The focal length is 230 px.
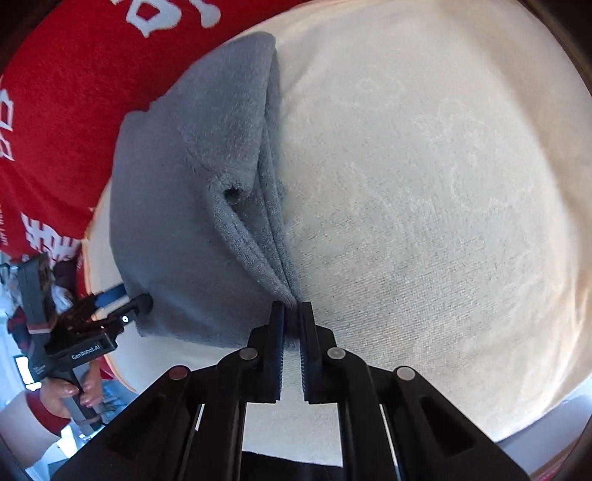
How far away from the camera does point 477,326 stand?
0.094 meters

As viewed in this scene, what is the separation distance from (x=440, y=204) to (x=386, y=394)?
0.102 meters

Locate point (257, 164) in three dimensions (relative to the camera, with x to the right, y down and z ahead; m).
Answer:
(-0.024, -0.056, 0.139)

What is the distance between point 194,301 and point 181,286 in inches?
0.64

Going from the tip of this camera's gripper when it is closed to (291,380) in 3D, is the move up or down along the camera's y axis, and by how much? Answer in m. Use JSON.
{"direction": "down", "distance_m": 0.056}

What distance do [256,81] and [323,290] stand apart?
0.506 ft

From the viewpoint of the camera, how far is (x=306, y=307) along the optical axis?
0.115m

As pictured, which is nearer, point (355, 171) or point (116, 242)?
point (355, 171)

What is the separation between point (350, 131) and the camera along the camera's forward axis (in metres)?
0.132

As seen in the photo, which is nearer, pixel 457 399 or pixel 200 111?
pixel 457 399

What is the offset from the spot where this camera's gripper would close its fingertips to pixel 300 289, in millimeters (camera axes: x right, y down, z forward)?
(3, -12, 12)

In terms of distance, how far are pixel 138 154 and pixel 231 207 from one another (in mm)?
153

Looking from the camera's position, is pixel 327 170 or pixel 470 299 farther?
pixel 327 170

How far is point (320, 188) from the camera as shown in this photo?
14.0 centimetres

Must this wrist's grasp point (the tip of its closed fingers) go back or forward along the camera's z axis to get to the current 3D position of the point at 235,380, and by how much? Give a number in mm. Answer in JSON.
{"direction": "back", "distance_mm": 65}

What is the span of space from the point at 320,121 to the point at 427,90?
0.083 meters

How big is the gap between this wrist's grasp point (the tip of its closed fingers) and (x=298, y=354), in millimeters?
34

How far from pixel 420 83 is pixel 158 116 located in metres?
0.243

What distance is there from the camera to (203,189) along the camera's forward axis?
0.461 ft

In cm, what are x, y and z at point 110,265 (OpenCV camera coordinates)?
(-38.0, 3.1, 36.0)

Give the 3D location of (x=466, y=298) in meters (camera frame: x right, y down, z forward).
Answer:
(0.096, 0.027, 0.099)

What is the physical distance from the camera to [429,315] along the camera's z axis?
0.108 metres

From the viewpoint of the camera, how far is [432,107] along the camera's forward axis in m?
0.108

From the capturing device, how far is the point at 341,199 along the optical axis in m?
0.133

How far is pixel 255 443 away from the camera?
0.573ft
